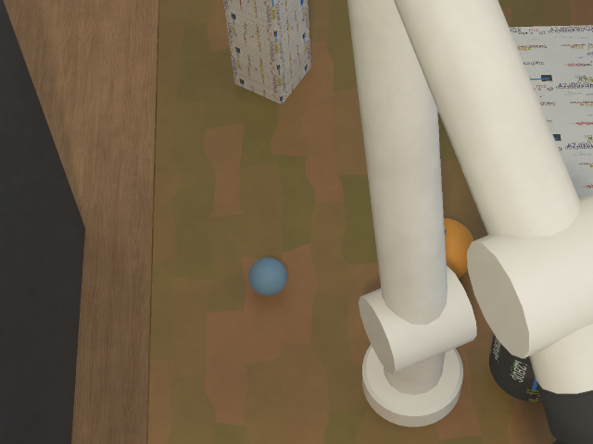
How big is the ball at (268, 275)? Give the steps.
Real size ≈ 4.1 cm
Opposite edges: (259, 293), (276, 260)
Apparent size = √((276 - 259)² + (293 - 260)²) = 37 px
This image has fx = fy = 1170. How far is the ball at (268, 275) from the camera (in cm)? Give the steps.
Distance = focal length × real size / apparent size = 1170 × 4.1 / 37 = 129.6 cm
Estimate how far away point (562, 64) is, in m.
1.48
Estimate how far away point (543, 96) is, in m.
1.45
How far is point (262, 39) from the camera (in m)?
1.38
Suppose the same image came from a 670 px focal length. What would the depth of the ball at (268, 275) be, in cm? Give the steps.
Distance = focal length × real size / apparent size = 670 × 4.1 / 37 = 74.2 cm
